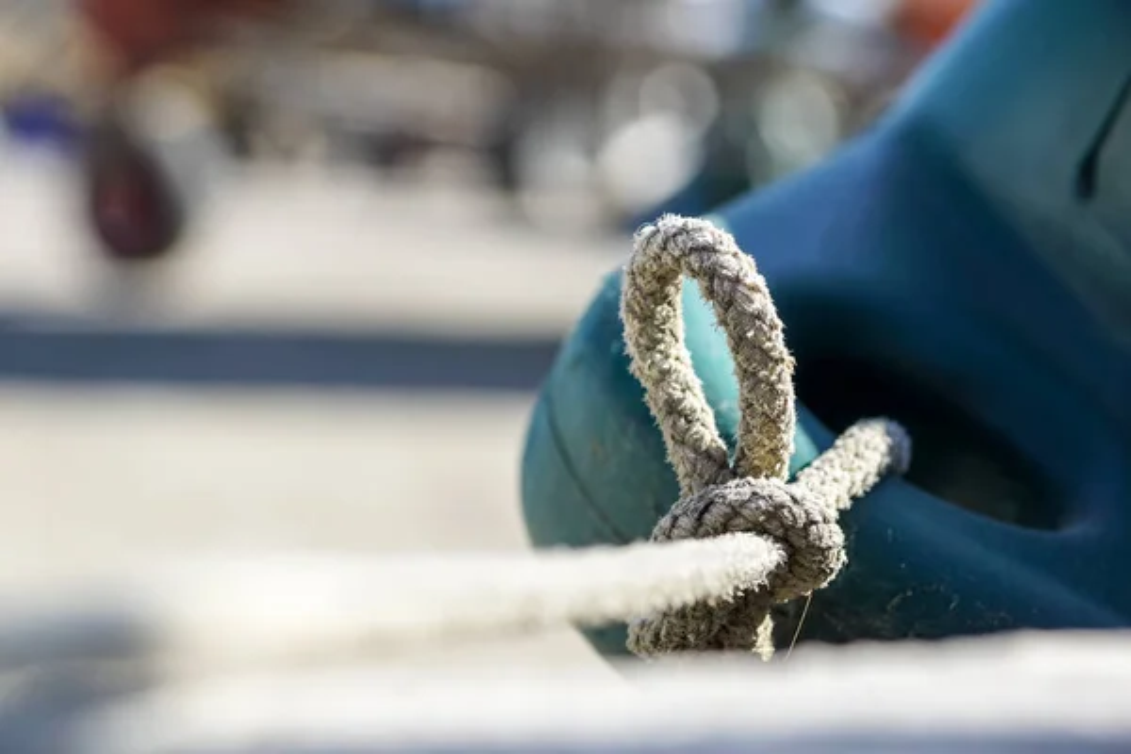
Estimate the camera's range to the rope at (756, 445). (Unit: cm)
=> 53.4 cm.
